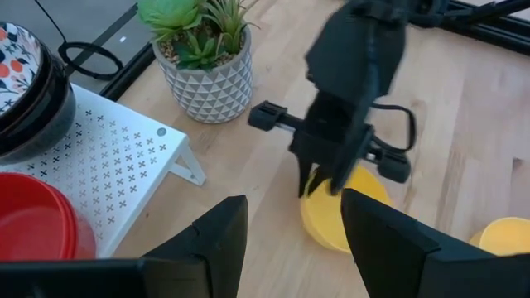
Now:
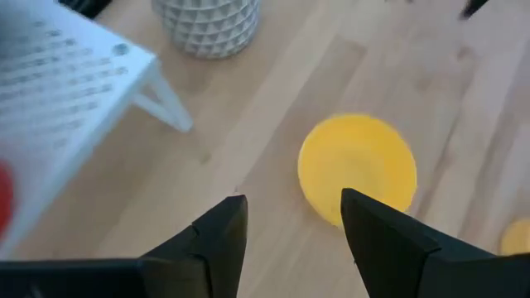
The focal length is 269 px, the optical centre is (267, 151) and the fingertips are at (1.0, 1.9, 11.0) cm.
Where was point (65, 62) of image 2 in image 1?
[121, 144]
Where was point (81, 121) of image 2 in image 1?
[138, 186]
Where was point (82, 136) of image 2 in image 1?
[139, 197]
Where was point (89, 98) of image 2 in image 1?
[142, 169]
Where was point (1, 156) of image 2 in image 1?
[82, 216]
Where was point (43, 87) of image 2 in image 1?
[108, 163]
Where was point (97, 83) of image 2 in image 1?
[146, 157]
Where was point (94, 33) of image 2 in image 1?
[141, 120]
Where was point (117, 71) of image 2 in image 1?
[159, 148]
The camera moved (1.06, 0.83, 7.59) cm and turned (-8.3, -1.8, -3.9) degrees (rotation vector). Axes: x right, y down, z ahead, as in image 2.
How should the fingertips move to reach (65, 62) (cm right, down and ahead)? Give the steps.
Same point in image 1: (121, 144)
Lens distortion: small
With the camera's turn undone = (121, 144) rotated by (8.3, 1.8, 3.9) degrees = (132, 95)
Parallax in x = 132 - 65 = 67 px
Pixels from centre = 132 - 267 = -135 px
Depth = (focal length * move right - pixels from centre * move ahead) / parallax = (269 * 1.06 - (-135) * 7.59) / 67 = (285.14 - (-1024.65)) / 67 = 1309.79 / 67 = 19.5 cm
Right of the camera: about -14.9 cm
Down from the camera: about -6.5 cm
From the fingertips = (right, down, depth) - fingertips = (-14.9, -6.5, 19.5) - (1.0, 1.9, 11.0) = (-15.9, -8.4, 8.5) cm
Between the fingers? no
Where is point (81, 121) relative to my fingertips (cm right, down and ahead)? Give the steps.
Same point in image 1: (138, 186)
Lens distortion: small
With the camera's turn undone = (138, 186) rotated by (8.3, 1.8, 3.9) degrees = (148, 138)
Parallax in x = 148 - 81 = 67 px
Pixels from centre = 148 - 267 = -119 px
Depth = (focal length * move right - pixels from centre * move ahead) / parallax = (269 * 1.06 - (-119) * 7.59) / 67 = (285.14 - (-903.21)) / 67 = 1188.35 / 67 = 17.7 cm
Right of the camera = (x - centre x) * depth / focal length = (81 - 267) * 17.7 / 269 = -12.2 cm
Down from the camera = (y - centre y) * depth / focal length = (121 - 151) * 17.7 / 269 = -2.0 cm
From the fingertips = (right, down, depth) - fingertips = (-12.2, -2.0, 17.7) - (1.0, 1.9, 11.0) = (-13.2, -3.9, 6.7) cm
Between the fingers? no
